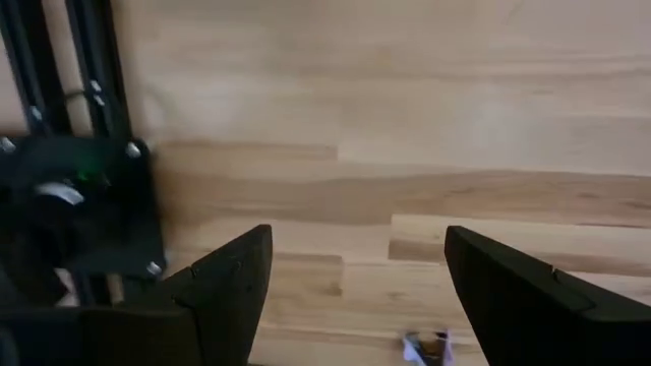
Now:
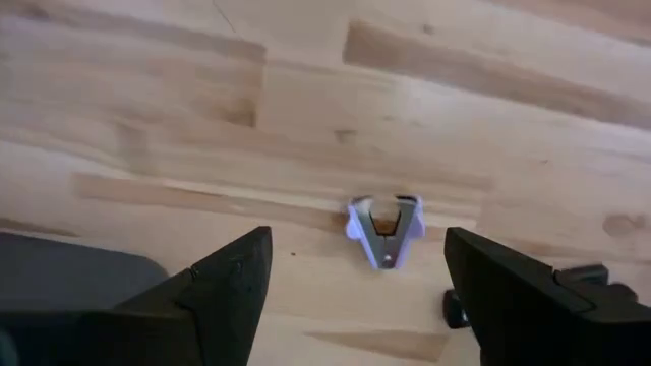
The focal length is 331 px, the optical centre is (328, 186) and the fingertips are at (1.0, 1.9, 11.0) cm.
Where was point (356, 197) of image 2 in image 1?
[408, 331]
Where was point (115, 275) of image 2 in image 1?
out of view
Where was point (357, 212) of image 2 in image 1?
[410, 343]
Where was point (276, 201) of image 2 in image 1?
[357, 334]
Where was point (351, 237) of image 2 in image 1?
[408, 359]
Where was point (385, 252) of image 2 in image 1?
[433, 365]
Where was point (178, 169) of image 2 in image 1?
[299, 321]
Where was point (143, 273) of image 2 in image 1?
out of view
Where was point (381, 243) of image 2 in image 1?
[430, 360]
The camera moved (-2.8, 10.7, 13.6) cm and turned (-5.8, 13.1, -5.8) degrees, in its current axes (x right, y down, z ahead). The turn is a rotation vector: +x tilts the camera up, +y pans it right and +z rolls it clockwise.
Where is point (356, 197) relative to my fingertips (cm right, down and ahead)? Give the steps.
Same point in image 1: (408, 331)
Lens distortion: small
Without the rotation = (408, 331) rotated by (5.8, -13.1, 5.8) degrees = (317, 293)
Parallax in y = 293 − 197 = 96 px
Pixels from centre = 293 − 186 = 107 px
Depth = (focal length × move down − pixels from centre × move ahead) / parallax = (331 × 10.7 − 107 × 13.6) / 96 = (3541.7 − 1455.2) / 96 = 2086.5 / 96 = 21.7 cm
Right of the camera = (x − centre x) × depth / focal length = (356 − 328) × 21.7 / 331 = 1.8 cm
Down from the camera = (y − centre y) × depth / focal length = (197 − 186) × 21.7 / 331 = 0.7 cm
Offset = (right, down, depth) − fingertips = (1.8, 0.7, 21.7) − (1.0, 1.9, 11.0) = (0.8, -1.2, 10.7) cm
If I closed now, would that point be between the fingertips? no
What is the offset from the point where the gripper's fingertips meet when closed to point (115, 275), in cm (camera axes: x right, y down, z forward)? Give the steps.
Same point in image 1: out of view, so can't triangulate
Depth ≈ 19.1 cm
Right of the camera = (x − centre x) × depth / focal length = (115 − 328) × 19.1 / 331 = -12.3 cm
Down from the camera = (y − centre y) × depth / focal length = (275 − 186) × 19.1 / 331 = 5.1 cm
Offset = (right, down, depth) − fingertips = (-12.3, 5.1, 19.1) − (1.0, 1.9, 11.0) = (-13.3, 3.2, 8.1) cm
If I closed now, would that point be between the fingertips? no
